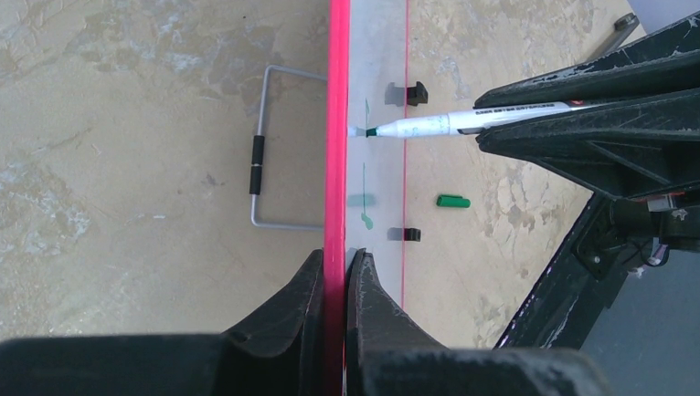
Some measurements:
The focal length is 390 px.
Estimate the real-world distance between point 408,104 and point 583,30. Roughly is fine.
13 inches.

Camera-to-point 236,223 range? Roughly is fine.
14 inches.

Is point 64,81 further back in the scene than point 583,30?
No.

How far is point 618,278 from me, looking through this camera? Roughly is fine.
22 inches.

